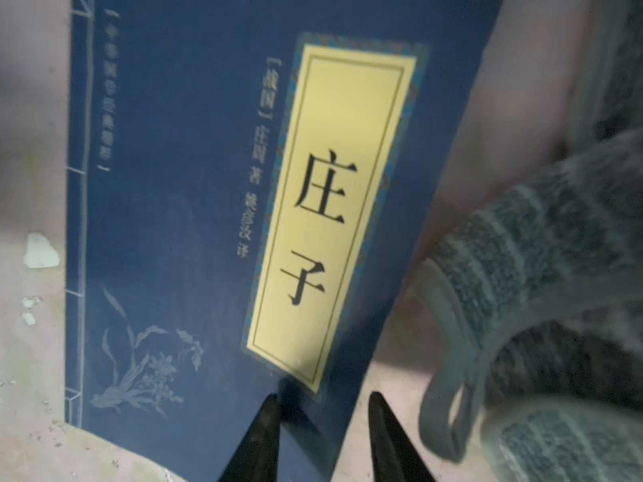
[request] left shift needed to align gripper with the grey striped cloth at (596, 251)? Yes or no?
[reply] no
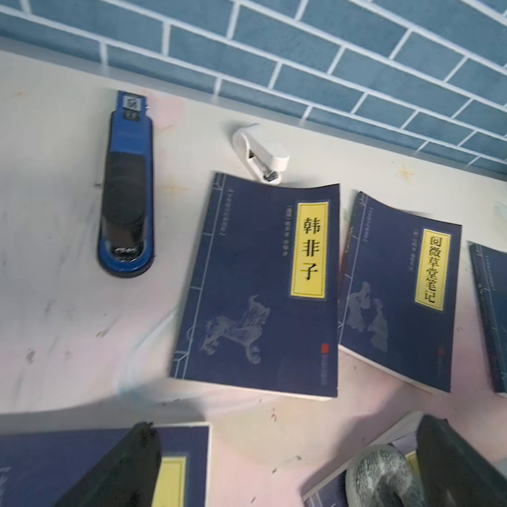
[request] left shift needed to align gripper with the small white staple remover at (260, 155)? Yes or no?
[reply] yes
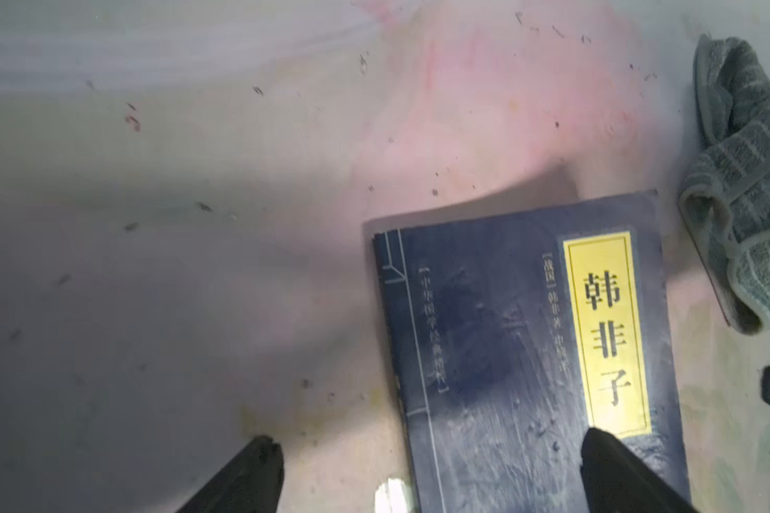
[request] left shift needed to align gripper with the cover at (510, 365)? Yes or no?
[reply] no
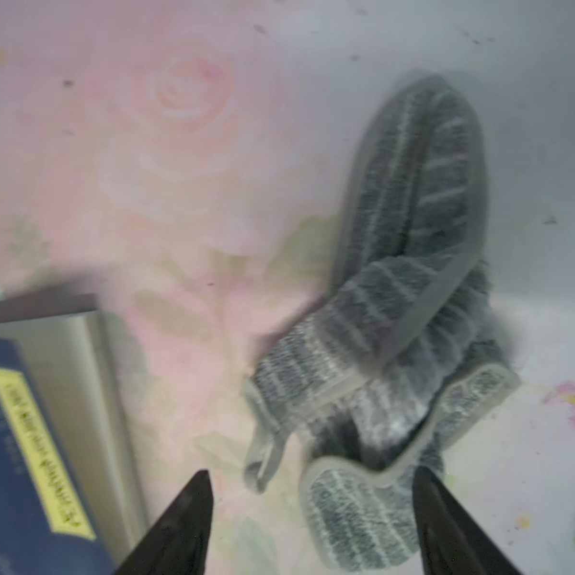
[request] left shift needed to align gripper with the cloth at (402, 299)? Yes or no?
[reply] no
